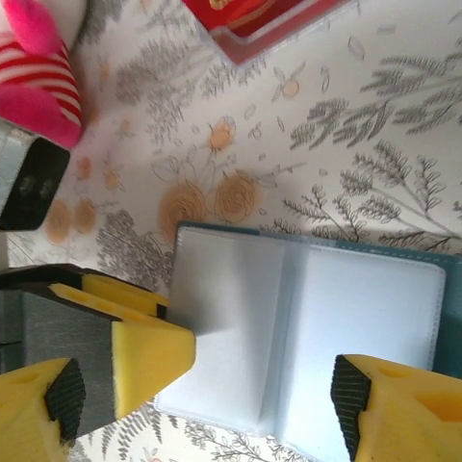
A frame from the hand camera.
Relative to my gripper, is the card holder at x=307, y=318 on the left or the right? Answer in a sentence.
Relative to the gripper, the card holder at x=307, y=318 is on the right.
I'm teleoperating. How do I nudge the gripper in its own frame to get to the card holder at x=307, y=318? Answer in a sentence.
Move the gripper 4.6 cm right, 3.6 cm down and 6.7 cm forward.
